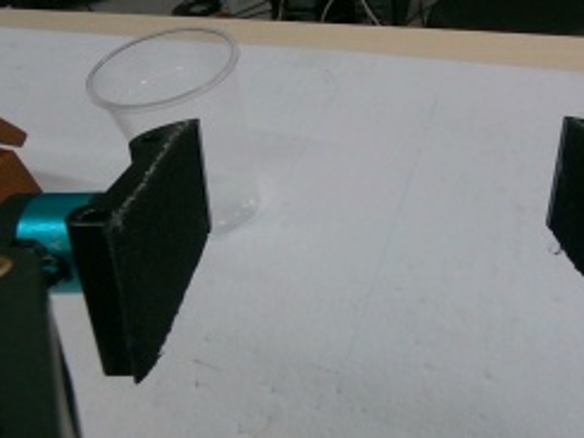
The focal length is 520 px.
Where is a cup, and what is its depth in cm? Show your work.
Position in the image: (160, 82)
Endpoints: (136, 41), (253, 169)
Size in the image = √((253 − 136)² + (169 − 41)²) = 173 px
True size ≈ 8.7 cm
Depth = focal length × true size ÷ size in the image = 520 × 8.7 ÷ 173 = 26.2 cm
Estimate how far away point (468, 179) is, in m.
0.294
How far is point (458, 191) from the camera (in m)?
0.287
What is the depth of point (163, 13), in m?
2.165
